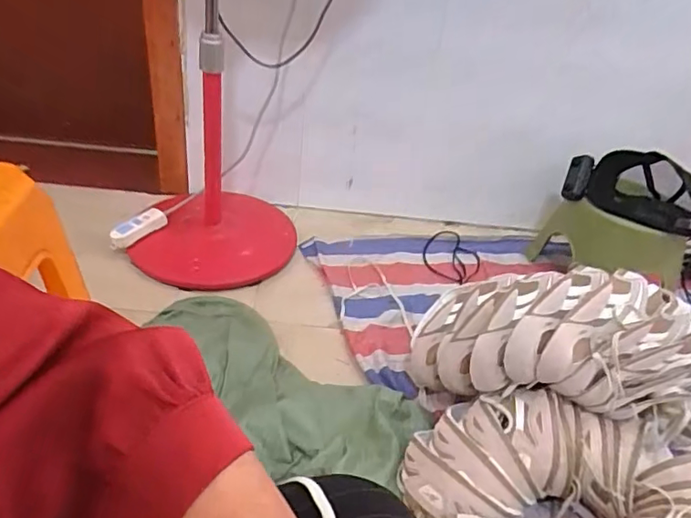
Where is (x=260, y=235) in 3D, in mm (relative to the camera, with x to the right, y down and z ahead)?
(-232, -63, 1487)

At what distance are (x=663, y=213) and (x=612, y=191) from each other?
0.367 ft

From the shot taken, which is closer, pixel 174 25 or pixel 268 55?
pixel 268 55

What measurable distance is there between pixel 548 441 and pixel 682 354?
0.22 meters

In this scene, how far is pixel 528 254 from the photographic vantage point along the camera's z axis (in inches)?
60.75

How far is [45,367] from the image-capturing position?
231 mm

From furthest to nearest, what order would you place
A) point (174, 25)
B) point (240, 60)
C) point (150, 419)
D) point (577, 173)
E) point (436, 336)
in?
point (174, 25) → point (240, 60) → point (577, 173) → point (436, 336) → point (150, 419)

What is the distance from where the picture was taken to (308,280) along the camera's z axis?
136.7cm

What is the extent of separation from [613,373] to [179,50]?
1532mm

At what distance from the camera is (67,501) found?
0.24 meters

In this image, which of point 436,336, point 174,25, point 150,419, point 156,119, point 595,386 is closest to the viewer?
point 150,419

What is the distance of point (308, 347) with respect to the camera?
116.4cm

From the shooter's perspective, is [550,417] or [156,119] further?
[156,119]

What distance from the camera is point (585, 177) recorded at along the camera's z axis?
1291 millimetres

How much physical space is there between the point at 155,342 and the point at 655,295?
0.76 m

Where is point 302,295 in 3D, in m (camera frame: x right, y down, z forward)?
(-0.104, 0.089, 1.320)

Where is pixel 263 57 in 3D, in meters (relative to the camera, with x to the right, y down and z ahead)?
(-0.215, -0.524, 1.424)

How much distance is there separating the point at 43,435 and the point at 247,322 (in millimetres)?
919

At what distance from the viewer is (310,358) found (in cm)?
114.3

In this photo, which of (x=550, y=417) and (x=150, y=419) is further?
(x=550, y=417)

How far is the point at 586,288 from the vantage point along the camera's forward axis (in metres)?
0.80

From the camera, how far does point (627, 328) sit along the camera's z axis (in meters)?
0.77

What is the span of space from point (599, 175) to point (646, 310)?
0.56 m
